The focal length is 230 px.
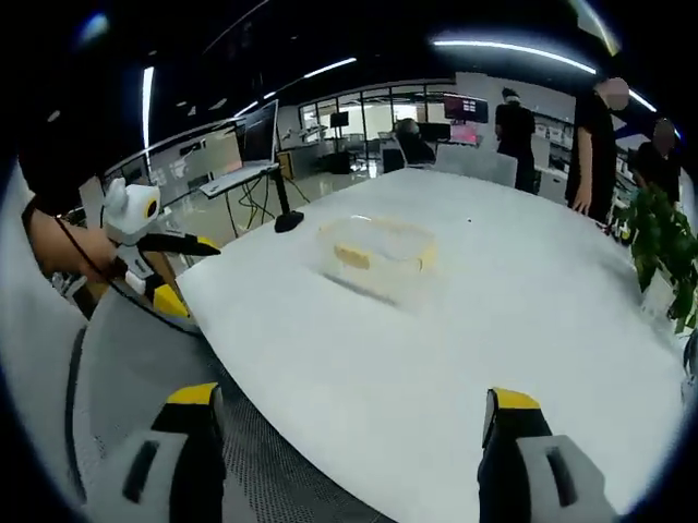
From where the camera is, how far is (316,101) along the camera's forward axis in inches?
185.70

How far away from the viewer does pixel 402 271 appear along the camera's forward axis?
29.2cm

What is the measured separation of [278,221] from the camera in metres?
0.59

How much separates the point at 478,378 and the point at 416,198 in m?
0.60

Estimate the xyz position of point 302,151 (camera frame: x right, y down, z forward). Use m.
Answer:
(-1.063, -2.815, 4.486)

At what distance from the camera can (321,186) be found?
3936 millimetres

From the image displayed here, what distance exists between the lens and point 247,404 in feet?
0.74

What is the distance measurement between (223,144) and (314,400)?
6356 millimetres

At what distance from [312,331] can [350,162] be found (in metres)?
5.24

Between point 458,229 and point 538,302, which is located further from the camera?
point 458,229

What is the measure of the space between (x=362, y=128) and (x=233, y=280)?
18.981 ft

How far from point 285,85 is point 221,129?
6.346ft

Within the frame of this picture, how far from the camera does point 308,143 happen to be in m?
4.91

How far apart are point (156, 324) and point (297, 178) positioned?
5.08m

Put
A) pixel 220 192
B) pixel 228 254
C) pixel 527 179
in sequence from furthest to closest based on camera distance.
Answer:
pixel 527 179 > pixel 220 192 > pixel 228 254

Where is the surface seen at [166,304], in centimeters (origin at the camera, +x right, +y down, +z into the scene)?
(-20.3, 2.9, 19.2)

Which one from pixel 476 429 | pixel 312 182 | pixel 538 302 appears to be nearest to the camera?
pixel 476 429

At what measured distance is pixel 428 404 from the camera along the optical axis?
19.8 centimetres

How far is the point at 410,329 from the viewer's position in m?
0.28

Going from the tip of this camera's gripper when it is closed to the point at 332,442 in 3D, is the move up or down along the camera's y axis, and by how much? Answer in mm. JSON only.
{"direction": "down", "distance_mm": 102}

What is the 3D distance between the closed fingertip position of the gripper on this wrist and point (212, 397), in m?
0.09

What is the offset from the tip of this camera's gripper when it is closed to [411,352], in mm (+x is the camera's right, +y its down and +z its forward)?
(61, 32, 127)

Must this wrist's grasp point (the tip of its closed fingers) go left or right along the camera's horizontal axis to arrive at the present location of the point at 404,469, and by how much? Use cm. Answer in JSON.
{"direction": "right", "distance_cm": 3.7}

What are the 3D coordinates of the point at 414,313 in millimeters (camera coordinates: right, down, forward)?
(88, 48, 303)

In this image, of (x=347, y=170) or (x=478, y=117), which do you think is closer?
(x=478, y=117)

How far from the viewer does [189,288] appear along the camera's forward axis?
42.0cm
